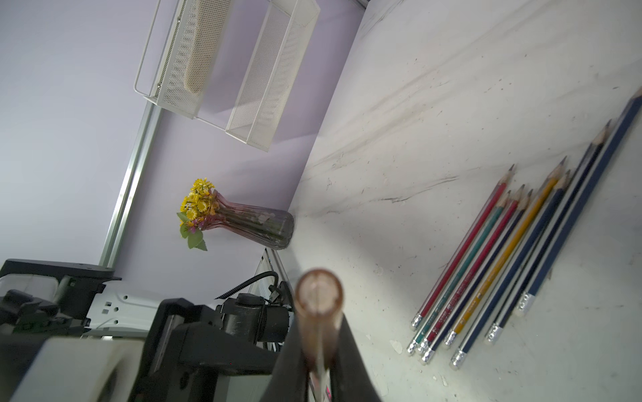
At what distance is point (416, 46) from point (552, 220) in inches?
13.38

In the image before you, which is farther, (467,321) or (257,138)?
(257,138)

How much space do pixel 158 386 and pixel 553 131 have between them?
340 mm

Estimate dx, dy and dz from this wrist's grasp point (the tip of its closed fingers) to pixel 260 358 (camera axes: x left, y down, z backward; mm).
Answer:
(35, 41, -41)

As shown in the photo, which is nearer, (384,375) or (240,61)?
(384,375)

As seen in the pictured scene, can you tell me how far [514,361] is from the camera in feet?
0.583

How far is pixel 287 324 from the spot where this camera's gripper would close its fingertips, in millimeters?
398

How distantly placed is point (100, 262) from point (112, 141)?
0.285 metres

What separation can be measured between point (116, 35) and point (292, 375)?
70.0 cm

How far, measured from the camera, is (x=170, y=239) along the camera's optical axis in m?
0.628

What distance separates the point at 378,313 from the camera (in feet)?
0.982

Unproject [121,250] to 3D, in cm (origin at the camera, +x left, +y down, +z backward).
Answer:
(51.2, 13.2, -58.8)

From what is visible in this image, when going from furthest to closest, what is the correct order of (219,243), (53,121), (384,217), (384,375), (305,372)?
(219,243), (53,121), (384,217), (384,375), (305,372)

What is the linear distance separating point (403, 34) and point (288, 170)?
428 millimetres

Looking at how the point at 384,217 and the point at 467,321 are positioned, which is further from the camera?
the point at 384,217

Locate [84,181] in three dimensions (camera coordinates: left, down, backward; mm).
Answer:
(541, -32, -522)

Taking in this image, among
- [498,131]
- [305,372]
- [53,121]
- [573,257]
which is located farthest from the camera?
[53,121]

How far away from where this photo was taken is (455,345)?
214 mm

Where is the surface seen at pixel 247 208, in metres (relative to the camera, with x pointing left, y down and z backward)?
(0.179, 0.030, -0.577)

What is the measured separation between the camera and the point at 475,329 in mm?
201

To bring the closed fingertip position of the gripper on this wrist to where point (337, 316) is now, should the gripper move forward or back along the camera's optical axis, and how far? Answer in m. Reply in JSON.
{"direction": "back", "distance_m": 0.033}

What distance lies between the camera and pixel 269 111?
505 mm

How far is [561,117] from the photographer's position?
196 mm

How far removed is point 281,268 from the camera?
604mm

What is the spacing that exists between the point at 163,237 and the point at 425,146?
674 mm

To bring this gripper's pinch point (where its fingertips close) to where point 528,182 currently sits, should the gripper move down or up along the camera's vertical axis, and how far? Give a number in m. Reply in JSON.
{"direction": "up", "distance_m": 0.062}

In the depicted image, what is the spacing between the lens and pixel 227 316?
1.306ft
